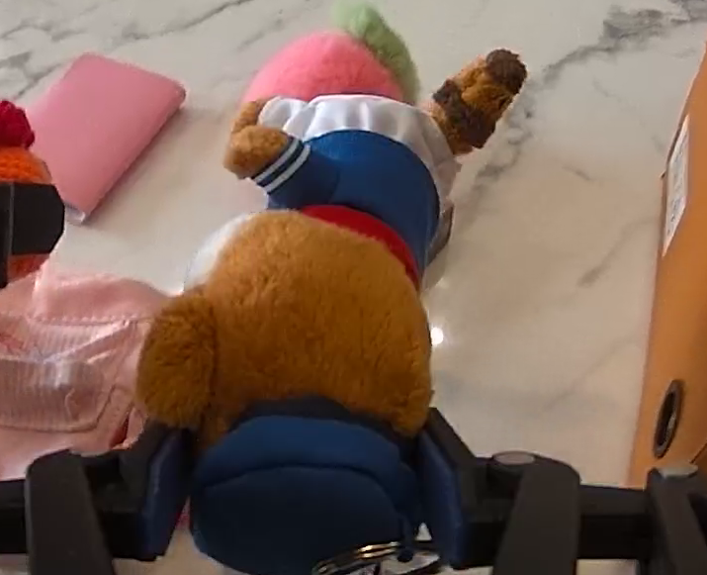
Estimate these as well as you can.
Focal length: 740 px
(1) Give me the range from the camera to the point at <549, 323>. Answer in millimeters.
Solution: 310
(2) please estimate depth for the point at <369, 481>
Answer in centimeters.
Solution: 10.5
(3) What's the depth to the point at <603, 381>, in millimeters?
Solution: 291
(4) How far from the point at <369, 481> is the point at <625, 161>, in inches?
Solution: 12.6
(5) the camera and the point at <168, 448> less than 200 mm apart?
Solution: Yes
